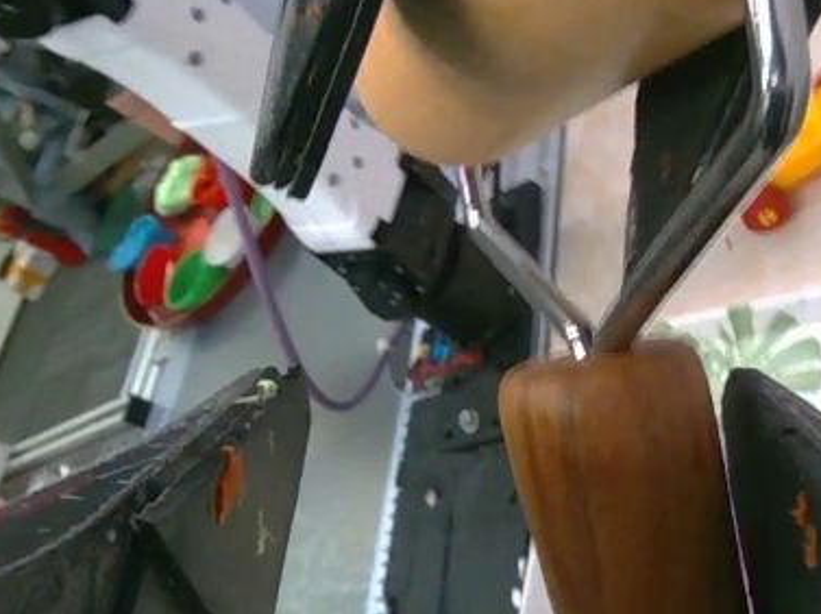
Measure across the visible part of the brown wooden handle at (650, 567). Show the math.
Real size ≈ 2.5 cm
Edges: (546, 588), (737, 551)
Apparent size = √((737 − 546)² + (588 − 551)²) = 195 px
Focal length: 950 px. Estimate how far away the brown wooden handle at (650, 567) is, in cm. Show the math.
Depth = focal length × real size / apparent size = 950 × 2.5 / 195 = 12.2 cm
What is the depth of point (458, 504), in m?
0.584
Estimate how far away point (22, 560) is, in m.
0.074
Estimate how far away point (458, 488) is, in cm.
59.0
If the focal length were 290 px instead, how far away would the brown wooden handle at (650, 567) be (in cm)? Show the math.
Depth = focal length × real size / apparent size = 290 × 2.5 / 195 = 3.7 cm
